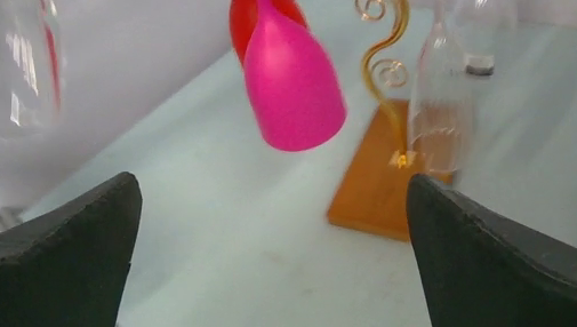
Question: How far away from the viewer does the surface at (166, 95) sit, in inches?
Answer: 36.4 inches

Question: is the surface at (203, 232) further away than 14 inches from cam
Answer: yes

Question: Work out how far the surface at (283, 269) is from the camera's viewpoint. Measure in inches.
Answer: 21.7 inches

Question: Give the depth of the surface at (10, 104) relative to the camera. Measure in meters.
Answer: 0.262 meters

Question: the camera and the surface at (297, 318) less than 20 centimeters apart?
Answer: no

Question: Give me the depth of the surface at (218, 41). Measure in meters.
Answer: 0.970 meters

